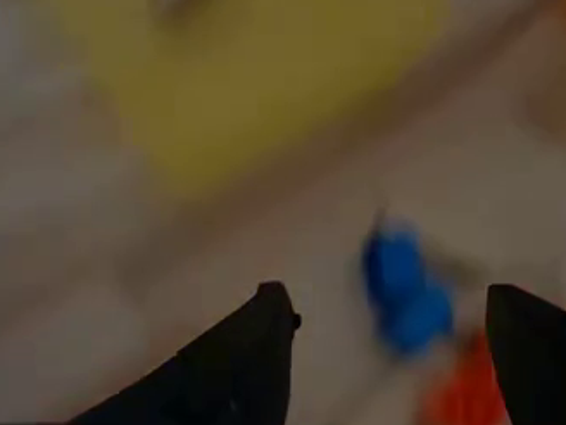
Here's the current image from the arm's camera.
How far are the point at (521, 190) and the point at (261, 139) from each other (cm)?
16.9
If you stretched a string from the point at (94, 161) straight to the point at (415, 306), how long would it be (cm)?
18.7
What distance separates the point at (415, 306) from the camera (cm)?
27.7
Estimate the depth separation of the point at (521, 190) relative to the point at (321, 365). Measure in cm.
5.1
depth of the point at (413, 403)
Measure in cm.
27.8
